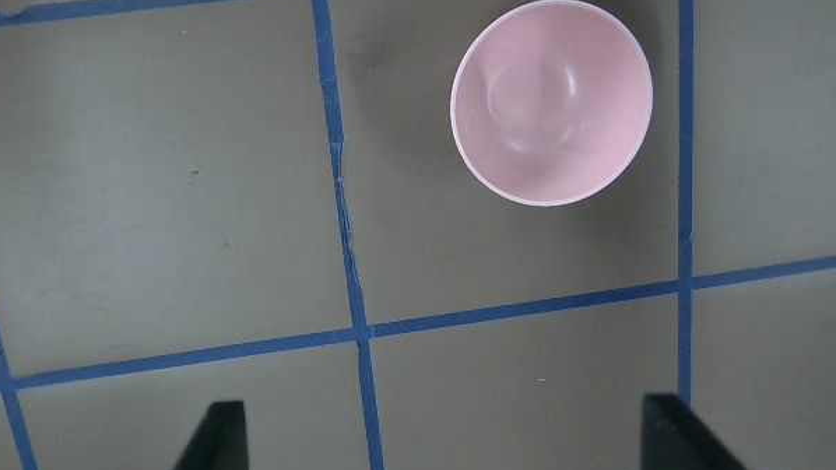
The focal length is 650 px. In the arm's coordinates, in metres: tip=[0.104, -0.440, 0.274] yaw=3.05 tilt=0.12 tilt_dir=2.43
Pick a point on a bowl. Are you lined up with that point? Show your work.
Bowl: pixel (551, 93)
Spot straight below the gripper: (372, 195)
Error right in the image ≈ 0.117 m
Error up in the image ≈ 0.065 m
Image right, in the arm's axes = (cos(yaw), sin(yaw)) = (cos(3.05), sin(3.05)) = (-0.996, 0.091)
Image up, in the arm's axes = (-sin(yaw), cos(yaw)) = (-0.091, -0.996)
Move = error right · image right + error up · image up = 0.117 · (-0.996, 0.091) + 0.065 · (-0.091, -0.996) = (-0.122, -0.054) m
Target = tip + move = (0.104, -0.440) + (-0.122, -0.054) = (-0.018, -0.494) m
Distance to move = √((-0.122)² + (-0.054)²) = 0.133 m
Lined up (within 0.02 m)? 0.133 ≥ 0.02, so no
